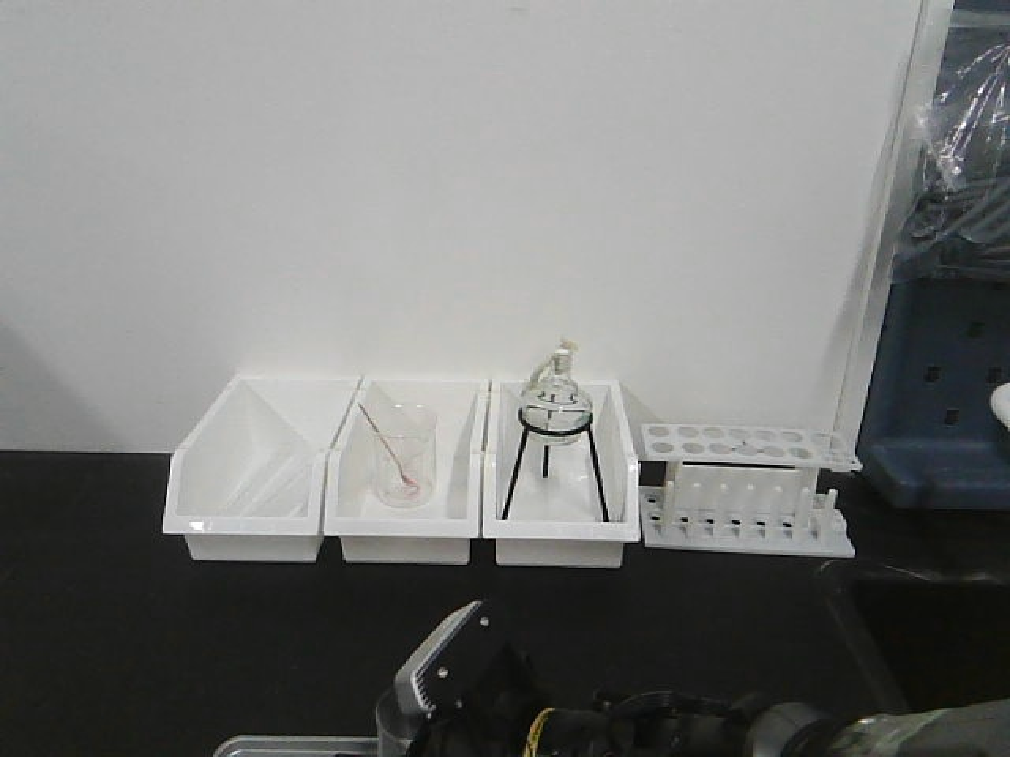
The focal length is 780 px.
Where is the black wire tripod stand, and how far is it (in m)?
(587, 429), 0.959 m
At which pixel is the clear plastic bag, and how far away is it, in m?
(957, 226), 0.762 m
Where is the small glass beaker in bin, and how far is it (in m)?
(407, 434), 0.963 m
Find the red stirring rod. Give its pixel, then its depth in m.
(411, 481), 0.921 m
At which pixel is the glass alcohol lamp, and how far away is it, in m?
(553, 413), 0.832 m
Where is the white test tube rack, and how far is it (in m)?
(736, 488), 0.864 m
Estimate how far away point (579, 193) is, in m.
0.853
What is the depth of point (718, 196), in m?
0.853
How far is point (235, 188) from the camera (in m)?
0.873
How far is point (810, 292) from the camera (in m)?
0.899
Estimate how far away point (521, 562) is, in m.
0.797
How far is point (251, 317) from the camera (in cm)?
92.5
